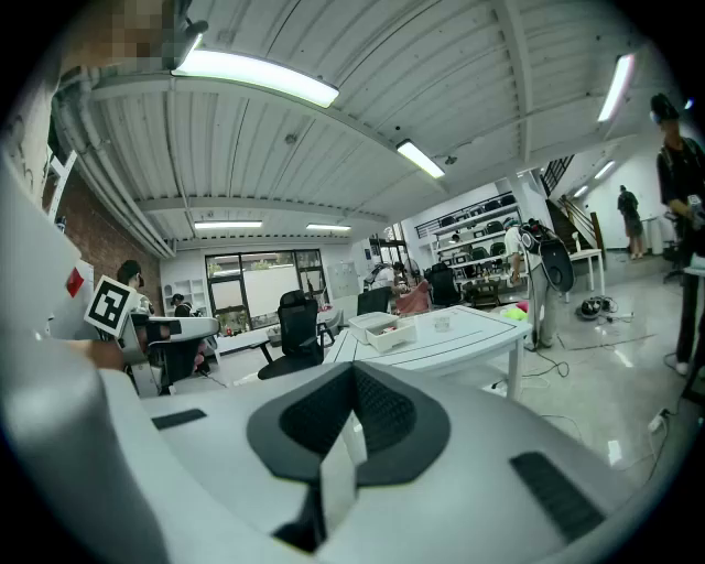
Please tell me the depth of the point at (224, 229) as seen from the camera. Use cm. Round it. Around 324 cm.
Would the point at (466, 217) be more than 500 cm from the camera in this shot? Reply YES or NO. NO.
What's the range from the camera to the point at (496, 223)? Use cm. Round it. Around 249 cm.
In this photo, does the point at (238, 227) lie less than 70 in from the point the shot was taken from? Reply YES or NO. NO.
